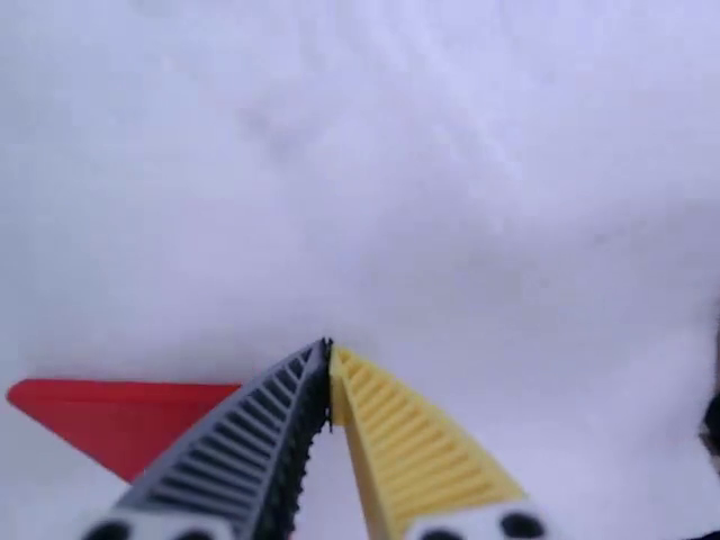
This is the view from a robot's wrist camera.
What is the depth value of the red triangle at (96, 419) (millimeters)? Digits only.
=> 139
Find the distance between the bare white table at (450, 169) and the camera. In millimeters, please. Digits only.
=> 119
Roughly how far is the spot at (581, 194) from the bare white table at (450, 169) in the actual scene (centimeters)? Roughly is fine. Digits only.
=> 3
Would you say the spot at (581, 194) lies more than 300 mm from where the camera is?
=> No.
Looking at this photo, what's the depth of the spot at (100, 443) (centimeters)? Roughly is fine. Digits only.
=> 14
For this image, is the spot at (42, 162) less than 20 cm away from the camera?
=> Yes.
